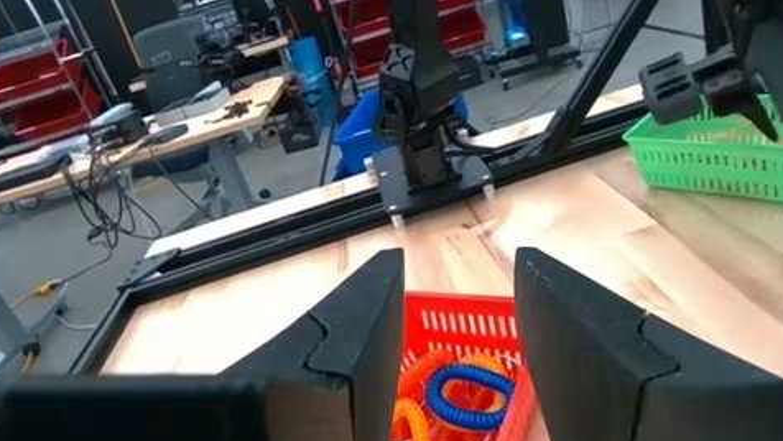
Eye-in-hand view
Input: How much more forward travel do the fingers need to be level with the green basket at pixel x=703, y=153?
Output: 13.4 inches.
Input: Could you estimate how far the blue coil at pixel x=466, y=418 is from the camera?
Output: 11.4 inches.
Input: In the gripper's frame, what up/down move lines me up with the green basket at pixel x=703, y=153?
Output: 3.0 inches down.
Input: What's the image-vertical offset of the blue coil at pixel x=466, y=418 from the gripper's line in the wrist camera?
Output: 6.5 inches down.
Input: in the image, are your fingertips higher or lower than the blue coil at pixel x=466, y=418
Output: Higher.
